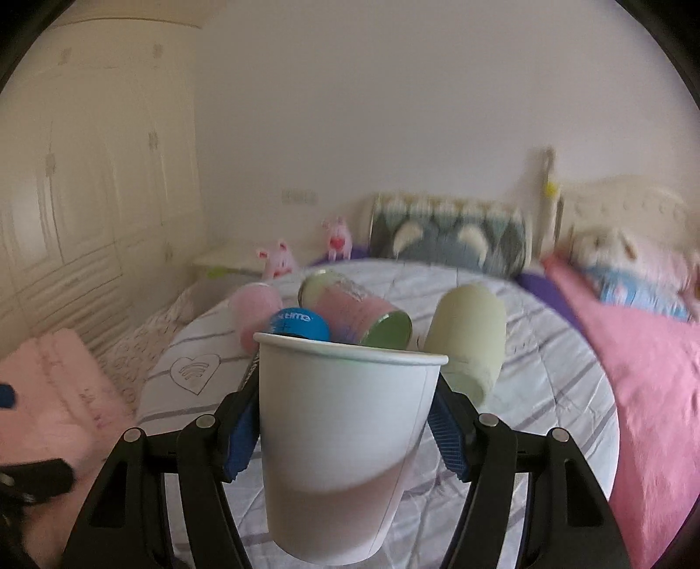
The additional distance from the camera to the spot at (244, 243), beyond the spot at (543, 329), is 4.9ft.
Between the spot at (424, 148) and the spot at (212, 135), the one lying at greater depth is the spot at (212, 135).
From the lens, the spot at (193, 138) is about 5.1ft away.
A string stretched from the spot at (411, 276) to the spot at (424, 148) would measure 3.1ft.
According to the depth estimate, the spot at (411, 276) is 1.5ft from the camera.
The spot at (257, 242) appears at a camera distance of 5.7ft.
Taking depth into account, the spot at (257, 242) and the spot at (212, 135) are 2.9ft apart.
